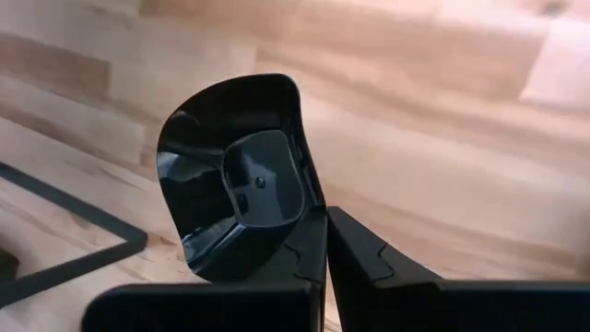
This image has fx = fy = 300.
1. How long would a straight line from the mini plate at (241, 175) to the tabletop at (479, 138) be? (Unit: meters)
~0.138 meters
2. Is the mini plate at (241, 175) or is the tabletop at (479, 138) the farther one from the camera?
The farther one is the tabletop.
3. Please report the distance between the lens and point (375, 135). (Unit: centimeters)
Around 19.3 centimeters.
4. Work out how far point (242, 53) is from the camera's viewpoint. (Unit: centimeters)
It's 22.0 centimeters away.
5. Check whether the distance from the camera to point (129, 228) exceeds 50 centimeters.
No.
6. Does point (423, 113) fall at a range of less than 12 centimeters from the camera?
No.
